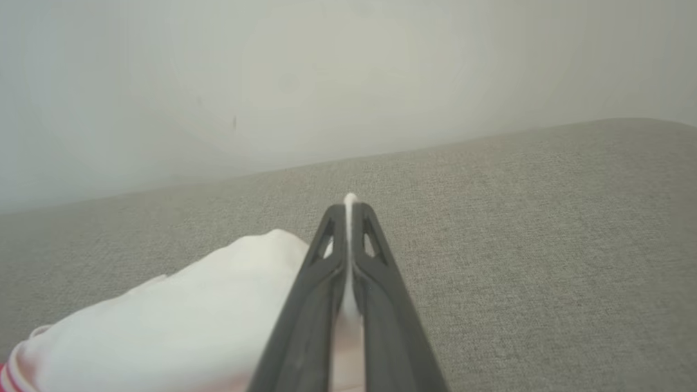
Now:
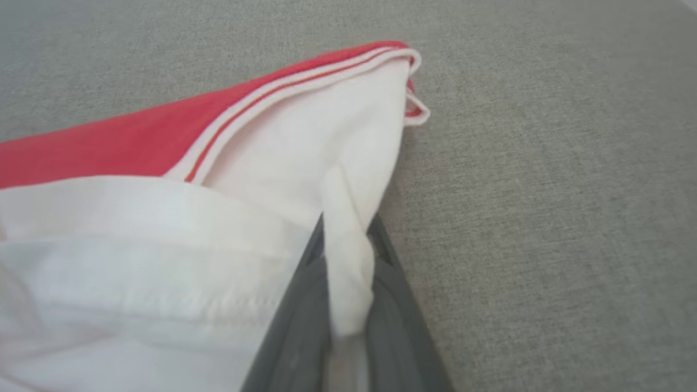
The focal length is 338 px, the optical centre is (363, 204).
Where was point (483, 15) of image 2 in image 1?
out of view
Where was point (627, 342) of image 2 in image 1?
out of view
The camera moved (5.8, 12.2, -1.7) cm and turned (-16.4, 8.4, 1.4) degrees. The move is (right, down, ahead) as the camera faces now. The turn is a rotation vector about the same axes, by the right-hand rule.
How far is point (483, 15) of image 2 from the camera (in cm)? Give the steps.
In image 1: out of view, so can't triangulate
Depth by eye ≈ 18.6 cm
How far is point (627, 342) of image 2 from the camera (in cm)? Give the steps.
In image 1: out of view, so can't triangulate
Depth by eye ≈ 9.5 cm
